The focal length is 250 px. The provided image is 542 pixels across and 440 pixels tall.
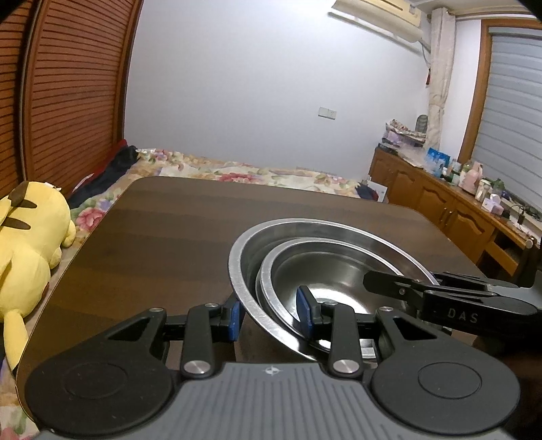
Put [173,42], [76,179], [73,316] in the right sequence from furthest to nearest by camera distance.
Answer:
[173,42] > [76,179] > [73,316]

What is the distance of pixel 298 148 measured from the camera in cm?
220.7

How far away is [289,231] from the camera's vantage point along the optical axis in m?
0.220

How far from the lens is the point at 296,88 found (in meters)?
1.910

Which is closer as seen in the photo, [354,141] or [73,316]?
[73,316]

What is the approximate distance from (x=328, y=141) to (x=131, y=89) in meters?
1.873

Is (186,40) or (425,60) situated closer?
(186,40)

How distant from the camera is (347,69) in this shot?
1.851m

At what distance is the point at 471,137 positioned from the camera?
1.501m

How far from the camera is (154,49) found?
4.955ft

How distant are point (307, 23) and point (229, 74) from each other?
83.5cm

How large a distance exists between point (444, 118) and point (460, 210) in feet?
3.709

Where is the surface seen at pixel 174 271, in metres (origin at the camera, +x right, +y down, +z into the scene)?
(-0.107, 0.038, 0.254)

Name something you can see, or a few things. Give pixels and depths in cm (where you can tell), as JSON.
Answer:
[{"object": "yellow plush toy", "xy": [27, 244]}, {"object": "smaller bowl", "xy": [335, 281], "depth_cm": 22.5}, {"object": "large steel bowl", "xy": [251, 267], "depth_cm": 18.0}]

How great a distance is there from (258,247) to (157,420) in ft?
0.517

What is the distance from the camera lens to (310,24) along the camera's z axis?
1.598 m

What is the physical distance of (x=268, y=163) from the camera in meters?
2.244

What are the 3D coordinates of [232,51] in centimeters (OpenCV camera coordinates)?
(-35.7, -151.8, 165.7)
